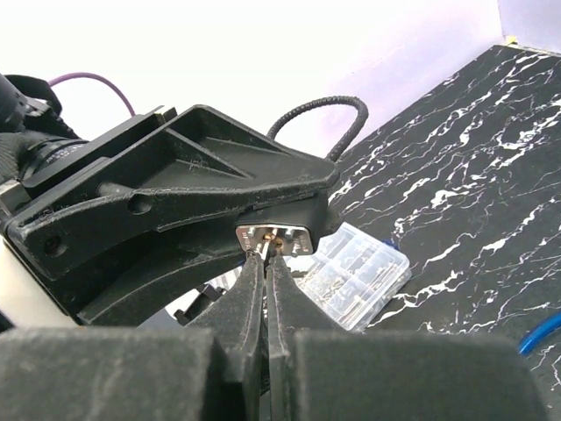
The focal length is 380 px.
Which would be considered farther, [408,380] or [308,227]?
[308,227]

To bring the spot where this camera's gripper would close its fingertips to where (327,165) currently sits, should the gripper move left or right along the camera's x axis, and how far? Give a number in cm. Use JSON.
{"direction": "right", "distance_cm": 3.1}

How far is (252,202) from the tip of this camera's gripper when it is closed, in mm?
23

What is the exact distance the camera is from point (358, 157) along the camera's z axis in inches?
31.26

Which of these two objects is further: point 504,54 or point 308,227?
point 504,54

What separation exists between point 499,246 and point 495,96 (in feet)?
1.111

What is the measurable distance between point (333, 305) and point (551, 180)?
357mm

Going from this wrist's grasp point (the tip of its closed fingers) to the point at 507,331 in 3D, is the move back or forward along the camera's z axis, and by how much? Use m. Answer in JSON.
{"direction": "forward", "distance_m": 0.295}

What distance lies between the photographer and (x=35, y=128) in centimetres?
20.1

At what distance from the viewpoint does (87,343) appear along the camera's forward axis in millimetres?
32

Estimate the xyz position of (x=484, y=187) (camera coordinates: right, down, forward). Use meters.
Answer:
(0.315, -0.036, 0.593)

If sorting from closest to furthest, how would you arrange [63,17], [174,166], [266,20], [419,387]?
[419,387], [174,166], [63,17], [266,20]

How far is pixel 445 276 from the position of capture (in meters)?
0.528

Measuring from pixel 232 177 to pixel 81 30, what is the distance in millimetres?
594

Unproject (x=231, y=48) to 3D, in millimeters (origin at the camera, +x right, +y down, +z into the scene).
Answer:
(-88, -291, 683)

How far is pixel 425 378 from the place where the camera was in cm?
3.1

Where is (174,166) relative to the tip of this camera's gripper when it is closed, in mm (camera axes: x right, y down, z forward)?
(-36, -39, 22)

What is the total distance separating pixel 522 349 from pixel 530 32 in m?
0.643

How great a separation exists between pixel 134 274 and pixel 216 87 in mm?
605

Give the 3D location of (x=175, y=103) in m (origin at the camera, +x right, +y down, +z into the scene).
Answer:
(-0.195, -0.199, 0.702)

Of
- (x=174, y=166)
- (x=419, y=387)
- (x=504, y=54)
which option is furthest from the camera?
(x=504, y=54)

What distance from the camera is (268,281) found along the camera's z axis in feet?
0.373

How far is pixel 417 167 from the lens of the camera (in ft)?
2.265

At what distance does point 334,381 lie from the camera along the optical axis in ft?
0.101

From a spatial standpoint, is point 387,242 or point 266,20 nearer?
point 387,242

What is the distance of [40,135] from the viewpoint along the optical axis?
19.9 centimetres

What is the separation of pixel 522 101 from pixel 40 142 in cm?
74.5
